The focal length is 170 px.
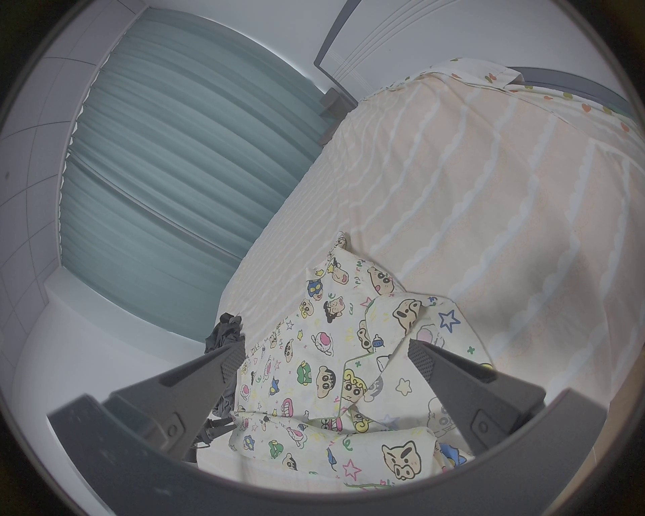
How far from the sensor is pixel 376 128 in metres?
0.382

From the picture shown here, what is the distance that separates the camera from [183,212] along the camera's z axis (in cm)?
129.0

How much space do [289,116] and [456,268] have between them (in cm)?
160.2

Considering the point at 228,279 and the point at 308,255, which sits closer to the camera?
the point at 308,255

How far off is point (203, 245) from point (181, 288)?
0.644 metres

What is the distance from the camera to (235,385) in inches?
19.33

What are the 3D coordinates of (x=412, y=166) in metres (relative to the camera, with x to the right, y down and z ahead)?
(0.176, -0.177, 0.291)

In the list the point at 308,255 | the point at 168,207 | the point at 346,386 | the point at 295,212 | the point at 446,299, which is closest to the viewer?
the point at 446,299

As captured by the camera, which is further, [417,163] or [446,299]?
[417,163]

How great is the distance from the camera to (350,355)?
24.0 centimetres

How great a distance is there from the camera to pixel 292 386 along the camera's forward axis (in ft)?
0.990

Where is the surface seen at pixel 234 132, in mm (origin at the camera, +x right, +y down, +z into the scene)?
(-700, -1001, 1115)

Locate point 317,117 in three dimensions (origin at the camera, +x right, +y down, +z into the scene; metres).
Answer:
(-0.042, -1.205, 1.247)

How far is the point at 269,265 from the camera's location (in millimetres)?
778

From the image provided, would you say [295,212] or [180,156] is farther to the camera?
[180,156]

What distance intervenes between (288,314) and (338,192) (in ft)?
1.317

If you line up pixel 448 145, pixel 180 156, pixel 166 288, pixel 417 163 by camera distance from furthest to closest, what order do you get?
pixel 166 288, pixel 180 156, pixel 417 163, pixel 448 145

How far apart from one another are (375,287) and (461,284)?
0.382 feet

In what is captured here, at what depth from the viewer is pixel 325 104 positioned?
1144mm

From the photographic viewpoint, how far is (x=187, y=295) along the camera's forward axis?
5.562 ft

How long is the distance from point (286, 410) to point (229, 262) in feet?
5.500

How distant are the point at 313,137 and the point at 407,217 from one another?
4.739 ft

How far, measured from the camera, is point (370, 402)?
0.182 m
